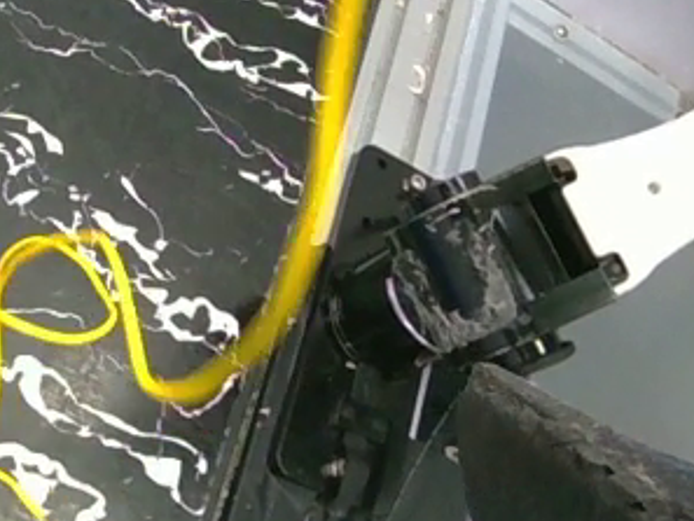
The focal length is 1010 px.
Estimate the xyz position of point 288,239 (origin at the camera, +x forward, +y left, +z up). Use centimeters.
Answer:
(54.1, 3.2, 1.1)

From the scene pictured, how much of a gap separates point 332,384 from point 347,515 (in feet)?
0.21

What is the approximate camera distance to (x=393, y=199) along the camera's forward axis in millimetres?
581

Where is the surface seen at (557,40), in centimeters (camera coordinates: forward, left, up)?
(71.6, -13.8, 14.8)

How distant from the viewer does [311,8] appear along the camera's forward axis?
604 mm

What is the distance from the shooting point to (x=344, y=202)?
0.56 metres

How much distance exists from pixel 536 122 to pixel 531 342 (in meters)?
0.28

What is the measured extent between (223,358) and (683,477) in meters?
0.41

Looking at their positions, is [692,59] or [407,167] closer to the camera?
[407,167]

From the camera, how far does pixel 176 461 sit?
46.5 centimetres

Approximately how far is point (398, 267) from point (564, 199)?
0.07 m

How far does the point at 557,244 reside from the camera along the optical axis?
439 mm

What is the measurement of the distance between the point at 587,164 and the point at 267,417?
187mm

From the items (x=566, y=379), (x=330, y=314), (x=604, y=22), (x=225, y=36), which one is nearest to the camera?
(x=330, y=314)

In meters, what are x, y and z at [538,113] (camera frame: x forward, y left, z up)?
(0.682, -0.120, 0.095)

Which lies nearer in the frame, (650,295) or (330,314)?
(330,314)

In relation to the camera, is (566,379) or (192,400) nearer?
(192,400)

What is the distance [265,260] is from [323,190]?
61mm

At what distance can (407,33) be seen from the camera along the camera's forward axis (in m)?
0.64

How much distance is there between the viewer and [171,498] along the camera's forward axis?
0.46 m

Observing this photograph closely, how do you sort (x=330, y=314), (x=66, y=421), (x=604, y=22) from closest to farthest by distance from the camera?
(x=66, y=421) < (x=330, y=314) < (x=604, y=22)

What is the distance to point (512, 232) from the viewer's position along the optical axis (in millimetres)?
434

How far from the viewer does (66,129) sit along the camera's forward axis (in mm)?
488
